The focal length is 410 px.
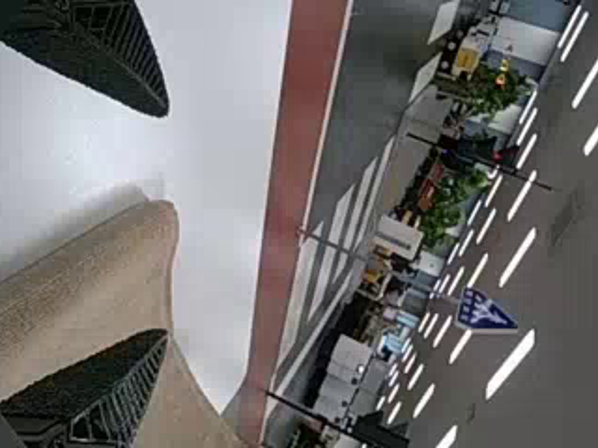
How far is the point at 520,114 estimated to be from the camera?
1135.7 centimetres

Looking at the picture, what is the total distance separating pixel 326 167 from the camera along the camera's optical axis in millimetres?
3798

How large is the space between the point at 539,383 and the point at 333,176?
3094mm

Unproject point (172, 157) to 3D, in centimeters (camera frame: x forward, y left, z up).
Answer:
(37.0, 11.2, 5.9)

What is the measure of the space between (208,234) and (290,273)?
12.139ft

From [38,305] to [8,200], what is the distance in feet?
0.21

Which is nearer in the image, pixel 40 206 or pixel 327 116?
pixel 40 206

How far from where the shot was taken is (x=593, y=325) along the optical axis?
11.358 ft

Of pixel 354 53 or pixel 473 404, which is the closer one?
pixel 354 53

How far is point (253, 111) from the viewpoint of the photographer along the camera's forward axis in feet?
1.52

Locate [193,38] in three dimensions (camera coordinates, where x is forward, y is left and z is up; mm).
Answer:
(329, 84, 149)

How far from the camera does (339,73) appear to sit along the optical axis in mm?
3130

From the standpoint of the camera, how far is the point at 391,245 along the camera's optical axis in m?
7.75

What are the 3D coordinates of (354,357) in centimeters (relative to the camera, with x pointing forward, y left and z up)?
(843.2, -116.8, -280.6)

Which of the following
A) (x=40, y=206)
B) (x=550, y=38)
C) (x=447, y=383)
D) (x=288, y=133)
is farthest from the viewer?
(x=550, y=38)

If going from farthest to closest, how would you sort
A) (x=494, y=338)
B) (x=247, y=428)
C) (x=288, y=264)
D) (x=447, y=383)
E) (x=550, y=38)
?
(x=550, y=38)
(x=447, y=383)
(x=494, y=338)
(x=247, y=428)
(x=288, y=264)

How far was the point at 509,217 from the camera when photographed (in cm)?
859.6

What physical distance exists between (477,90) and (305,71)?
6916 mm

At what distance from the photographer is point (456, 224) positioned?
37.876 ft

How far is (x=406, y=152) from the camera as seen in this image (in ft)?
25.95

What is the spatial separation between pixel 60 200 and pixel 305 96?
104.02 inches

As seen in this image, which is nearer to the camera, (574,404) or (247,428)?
(574,404)

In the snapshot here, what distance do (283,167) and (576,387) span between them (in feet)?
10.41
